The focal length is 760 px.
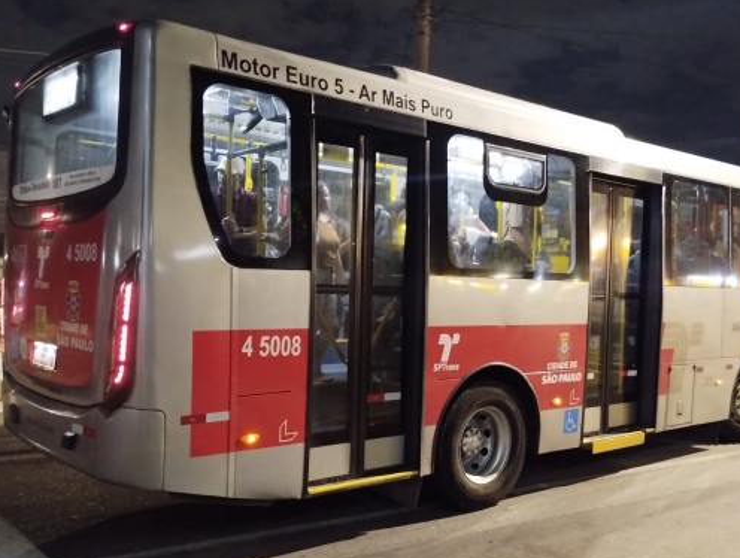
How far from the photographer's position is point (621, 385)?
23.4 ft

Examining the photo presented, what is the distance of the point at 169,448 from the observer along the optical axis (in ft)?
13.7

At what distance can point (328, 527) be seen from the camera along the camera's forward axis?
5406mm

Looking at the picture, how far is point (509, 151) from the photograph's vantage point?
19.7ft

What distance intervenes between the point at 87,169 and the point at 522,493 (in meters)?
4.31

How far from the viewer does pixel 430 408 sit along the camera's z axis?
5418 mm

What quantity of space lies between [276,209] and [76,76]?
152cm

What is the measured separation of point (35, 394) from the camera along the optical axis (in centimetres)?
501

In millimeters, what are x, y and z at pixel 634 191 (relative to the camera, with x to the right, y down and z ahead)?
(2558, -843, 7257)

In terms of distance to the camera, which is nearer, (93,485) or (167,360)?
(167,360)

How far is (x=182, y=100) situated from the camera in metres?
4.33

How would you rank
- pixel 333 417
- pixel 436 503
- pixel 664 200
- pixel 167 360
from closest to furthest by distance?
pixel 167 360 < pixel 333 417 < pixel 436 503 < pixel 664 200

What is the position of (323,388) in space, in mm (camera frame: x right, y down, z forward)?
(-309, 724, 4984)

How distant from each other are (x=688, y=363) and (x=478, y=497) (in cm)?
314

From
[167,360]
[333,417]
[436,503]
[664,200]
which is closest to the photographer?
[167,360]

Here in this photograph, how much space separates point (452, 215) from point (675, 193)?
305 centimetres

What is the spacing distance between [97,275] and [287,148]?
136cm

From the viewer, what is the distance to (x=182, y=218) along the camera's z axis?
4.26 metres

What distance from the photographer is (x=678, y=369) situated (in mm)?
7466

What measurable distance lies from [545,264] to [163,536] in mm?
3607

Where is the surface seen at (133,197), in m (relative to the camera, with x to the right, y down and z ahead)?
(-1.30, -0.44, 4.23)

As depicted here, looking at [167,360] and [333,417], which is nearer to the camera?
[167,360]
